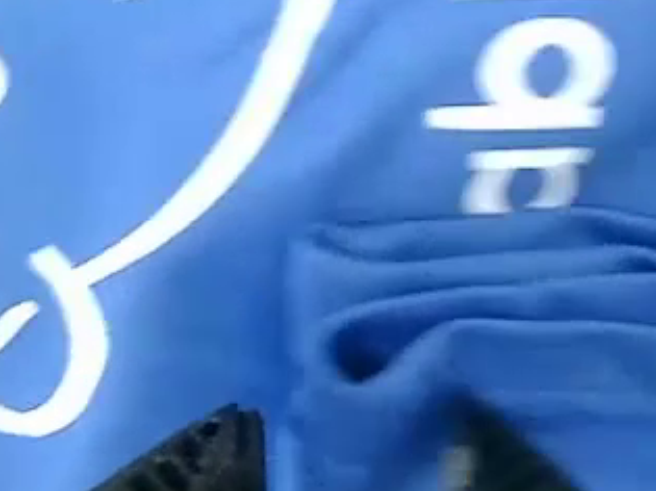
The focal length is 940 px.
Less than 5.8 cm between the lens and the point at (146,419)? -> no
Guess how far the point at (448,196) is from the lens. Measure in cm. -> 13.1
Estimate the distance between the camera and the point at (355,150). Measure in cm. -> 13.3
Find the real distance, not the image one, between the point at (384,159) and the point at (448,196). Measure in cm. -> 1.0
Is the point at (78,471) less than 30 cm out from the lens? -> yes
How far away does the point at (590,71) sit from the point where this was shot? Measure in cm. -> 12.7
